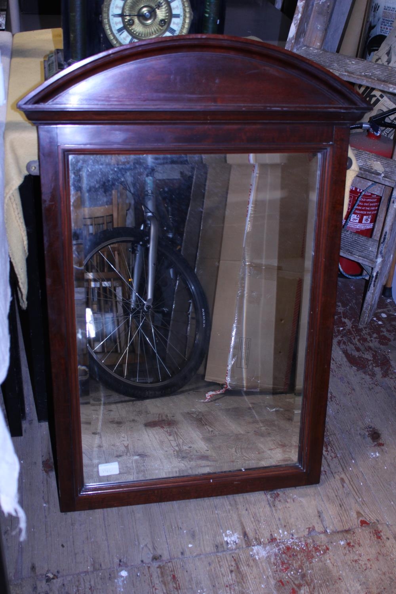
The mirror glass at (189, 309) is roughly 0.42 meters across.
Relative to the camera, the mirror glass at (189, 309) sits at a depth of 1.60 meters.
